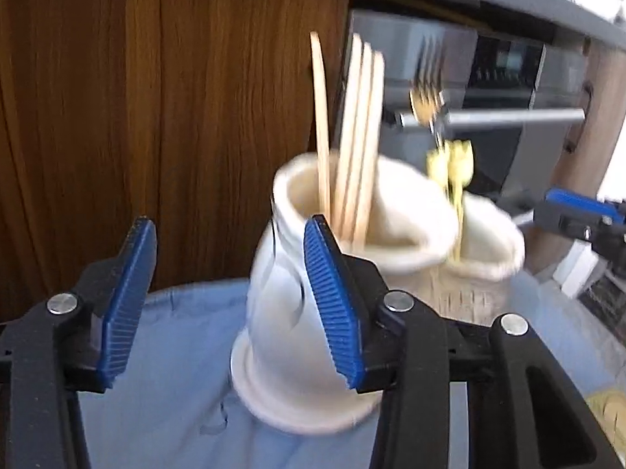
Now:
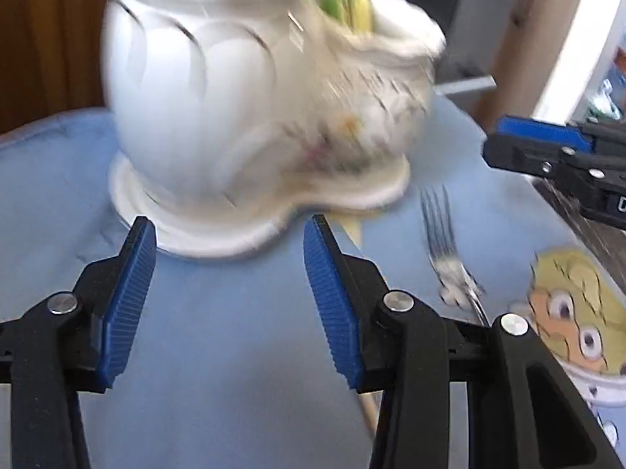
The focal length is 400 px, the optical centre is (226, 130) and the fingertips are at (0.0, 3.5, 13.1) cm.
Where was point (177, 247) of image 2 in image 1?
[288, 423]
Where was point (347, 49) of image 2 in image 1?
[450, 275]
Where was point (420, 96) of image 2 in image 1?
[500, 301]
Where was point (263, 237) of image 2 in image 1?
[361, 416]
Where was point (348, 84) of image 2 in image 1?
[448, 303]
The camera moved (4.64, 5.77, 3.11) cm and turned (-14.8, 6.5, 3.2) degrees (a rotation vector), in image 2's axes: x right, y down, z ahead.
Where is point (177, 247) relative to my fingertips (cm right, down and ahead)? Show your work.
Same point in image 1: (288, 423)
Lens distortion: too large to triangulate
Depth by eye ≈ 18.8 cm
Right of the camera ≈ -2.4 cm
Down from the camera ≈ 5.7 cm
Offset = (right, down, depth) − fingertips = (-2.4, 5.7, 18.8) − (0.0, 3.5, 13.1) = (-2.4, 2.2, 5.7) cm
Would the fingertips close on that exact spot? no
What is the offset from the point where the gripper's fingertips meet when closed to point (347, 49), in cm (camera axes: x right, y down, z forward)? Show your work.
Same point in image 1: (450, 275)
Lens distortion: too large to triangulate
Depth by eye ≈ 17.0 cm
Right of the camera ≈ 5.4 cm
Down from the camera ≈ -3.6 cm
Offset = (right, down, depth) − fingertips = (5.4, -3.6, 17.0) − (0.0, 3.5, 13.1) = (5.4, -7.1, 3.9) cm
Would the fingertips close on that exact spot? no
